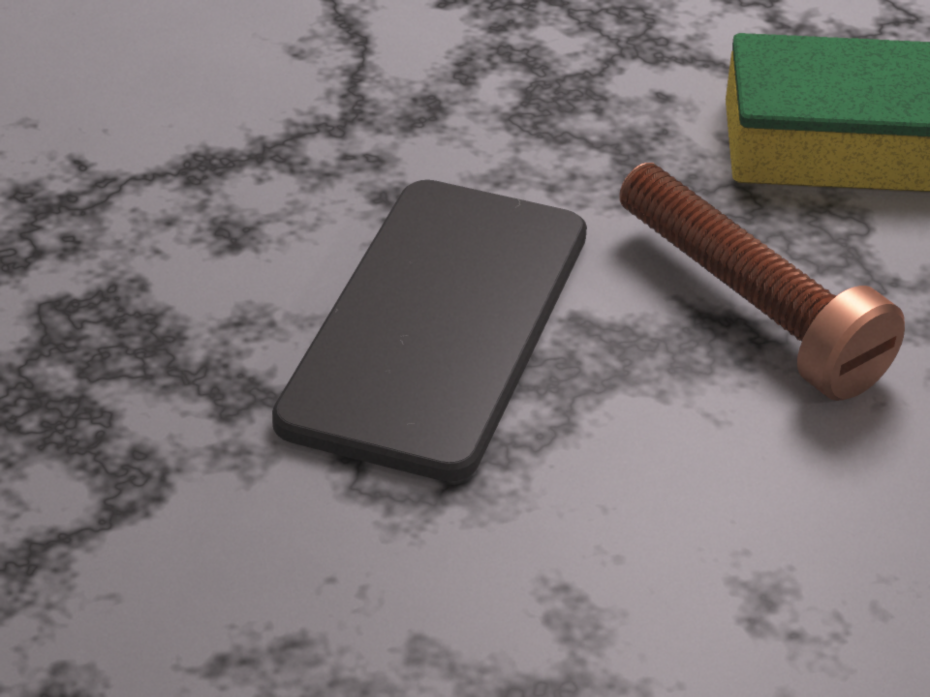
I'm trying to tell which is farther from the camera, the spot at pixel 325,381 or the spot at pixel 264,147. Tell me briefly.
It would be the spot at pixel 264,147.

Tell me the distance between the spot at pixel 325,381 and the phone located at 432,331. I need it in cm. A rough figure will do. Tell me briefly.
~4 centimetres

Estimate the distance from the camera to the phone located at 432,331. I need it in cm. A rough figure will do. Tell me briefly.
It's 76 centimetres away.

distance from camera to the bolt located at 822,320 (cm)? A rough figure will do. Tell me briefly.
Its depth is about 74 centimetres.

